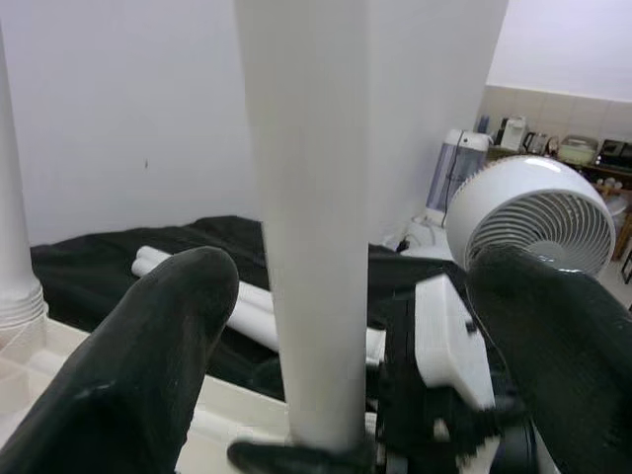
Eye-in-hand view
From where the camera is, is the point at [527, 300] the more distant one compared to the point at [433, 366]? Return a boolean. false
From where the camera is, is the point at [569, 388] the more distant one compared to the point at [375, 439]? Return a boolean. false
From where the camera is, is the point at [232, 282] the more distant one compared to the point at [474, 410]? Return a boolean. false
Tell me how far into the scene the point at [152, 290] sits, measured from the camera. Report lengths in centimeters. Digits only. 7.3
